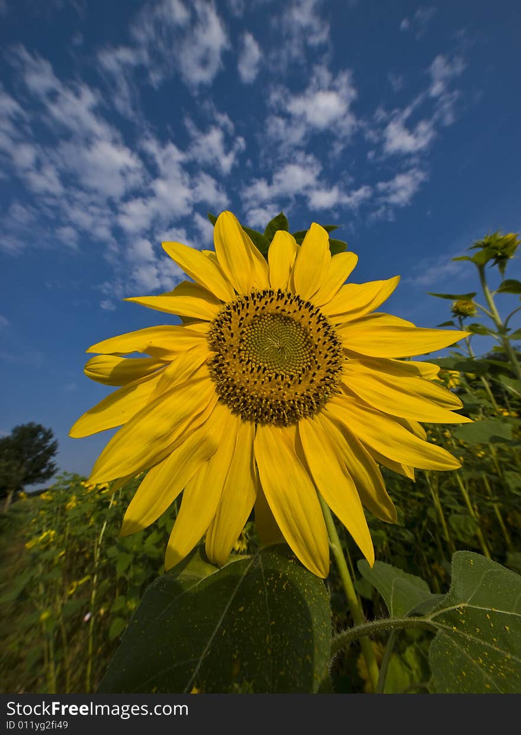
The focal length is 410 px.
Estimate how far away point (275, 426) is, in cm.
32.1
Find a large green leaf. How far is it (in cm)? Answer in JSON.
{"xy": [227, 629], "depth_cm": 23.1}
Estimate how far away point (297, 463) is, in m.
0.298
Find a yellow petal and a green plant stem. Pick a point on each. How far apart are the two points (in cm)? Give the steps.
Yellow petal: pixel (203, 492), depth ≈ 28.1 cm
Green plant stem: pixel (93, 601), depth ≈ 68.1 cm
Offset in the image plane ≈ 38.4 cm
Depth offset = 68.1 - 28.1 = 40.0 cm
Distance = √(offset in the image plane² + depth offset²) = √(38.4² + 40.0²) = 55.4 cm
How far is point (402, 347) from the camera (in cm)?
34.1
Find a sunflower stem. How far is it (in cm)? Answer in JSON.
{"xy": [350, 593], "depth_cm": 28.5}
